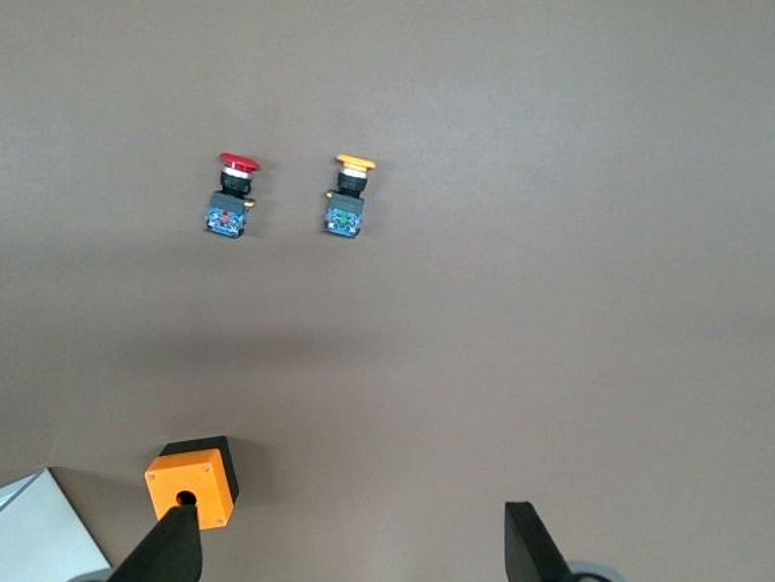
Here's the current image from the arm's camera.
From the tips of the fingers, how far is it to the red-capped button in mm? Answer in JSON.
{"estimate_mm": 418}
